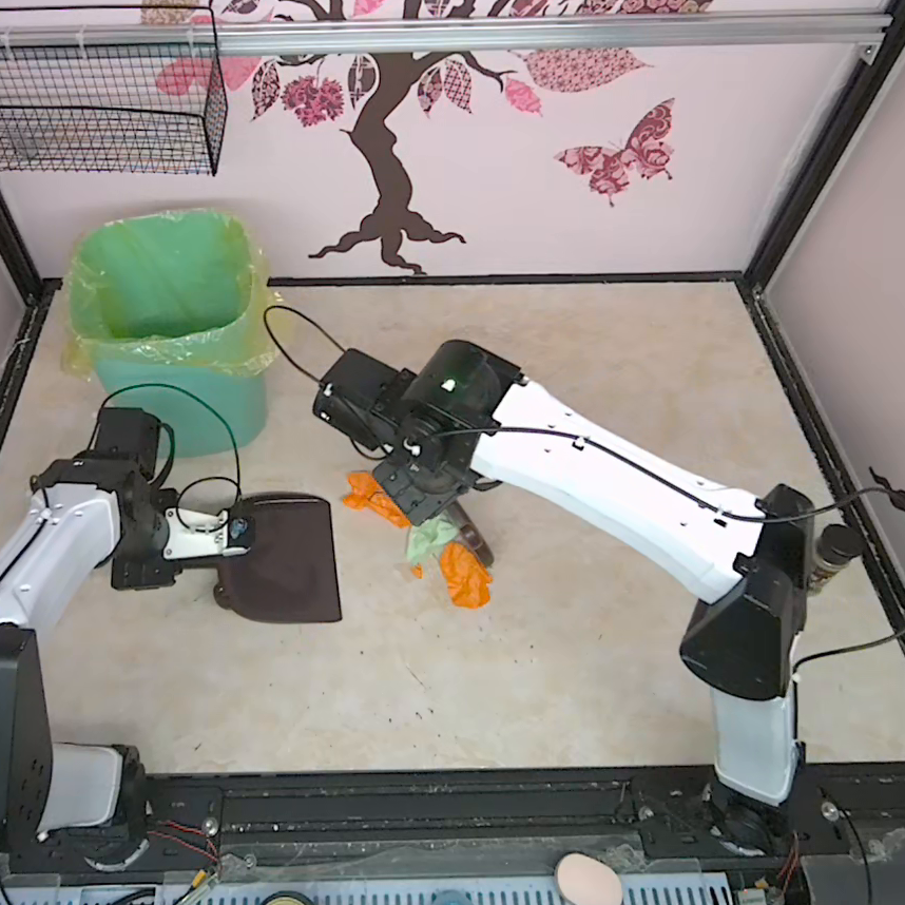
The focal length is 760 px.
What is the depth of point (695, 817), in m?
0.750
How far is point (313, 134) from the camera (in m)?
1.079
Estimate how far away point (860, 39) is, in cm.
94.4
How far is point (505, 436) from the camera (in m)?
0.506
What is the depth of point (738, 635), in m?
0.468
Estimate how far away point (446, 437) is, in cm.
52.4
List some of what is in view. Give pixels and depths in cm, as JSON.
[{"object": "black wire mesh basket", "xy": [83, 93], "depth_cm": 96.4}]
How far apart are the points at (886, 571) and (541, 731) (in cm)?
51.9
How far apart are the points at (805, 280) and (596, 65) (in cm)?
49.7
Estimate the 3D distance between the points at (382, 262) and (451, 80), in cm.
32.8
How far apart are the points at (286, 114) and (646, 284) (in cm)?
63.5
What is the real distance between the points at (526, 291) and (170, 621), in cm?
72.1
